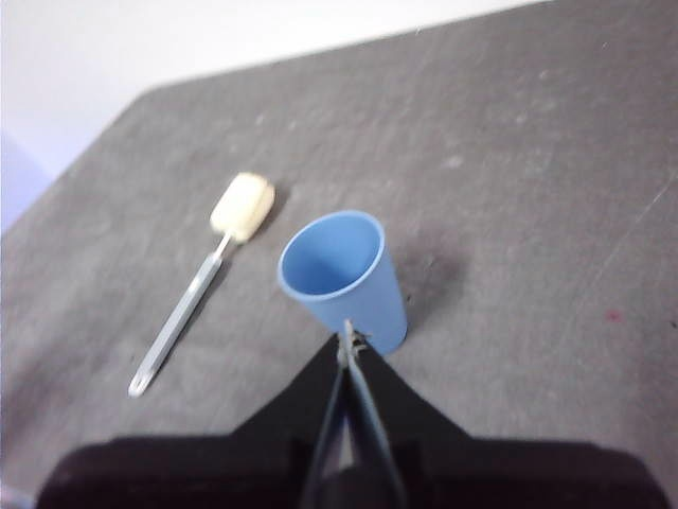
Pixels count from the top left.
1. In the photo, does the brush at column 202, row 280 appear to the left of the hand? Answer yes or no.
Yes
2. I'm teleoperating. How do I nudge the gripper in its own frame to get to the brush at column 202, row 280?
Left by 0.157 metres, down by 0.145 metres, forward by 0.362 metres
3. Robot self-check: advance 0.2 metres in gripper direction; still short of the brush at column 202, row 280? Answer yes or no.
Yes
